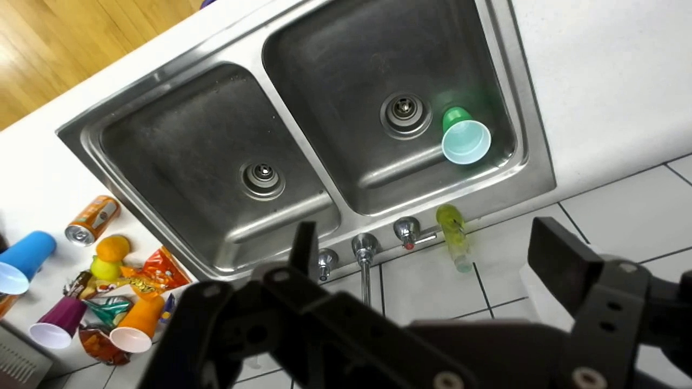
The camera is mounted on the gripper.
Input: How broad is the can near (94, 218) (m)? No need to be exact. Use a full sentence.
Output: To fit around the can near (94, 218), the fingers should spread 0.06 m.
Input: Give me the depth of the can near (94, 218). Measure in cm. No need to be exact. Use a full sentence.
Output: Looking through the camera, the can near (94, 218) is about 80 cm away.
